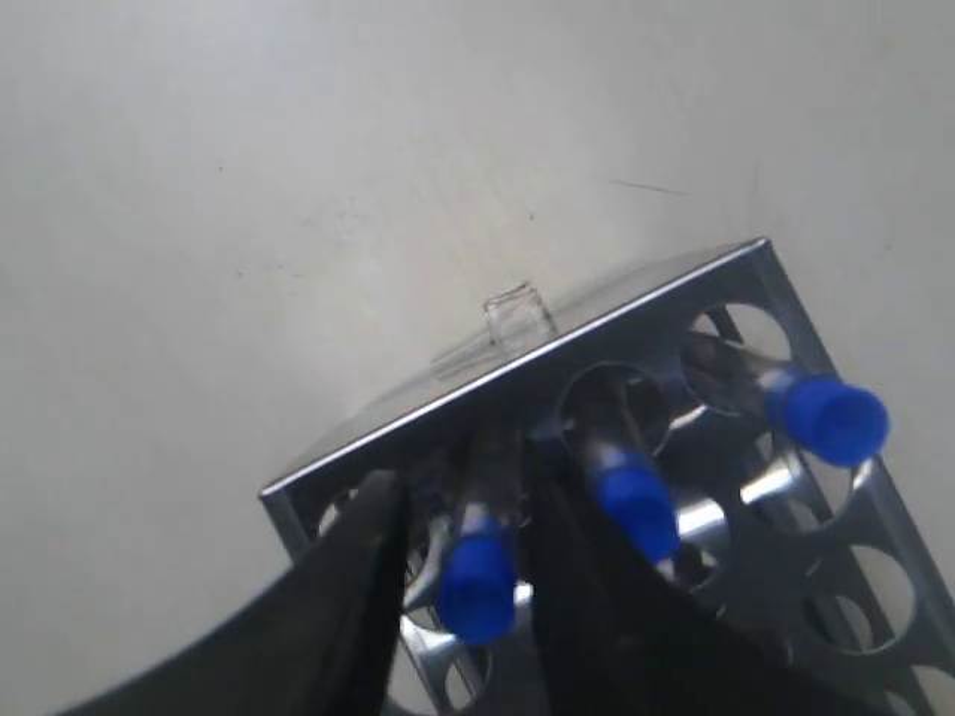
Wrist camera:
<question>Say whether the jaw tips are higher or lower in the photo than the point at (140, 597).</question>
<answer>higher</answer>
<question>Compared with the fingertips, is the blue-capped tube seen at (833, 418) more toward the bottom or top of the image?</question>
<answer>top</answer>
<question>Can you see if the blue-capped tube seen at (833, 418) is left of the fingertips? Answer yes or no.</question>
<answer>no</answer>
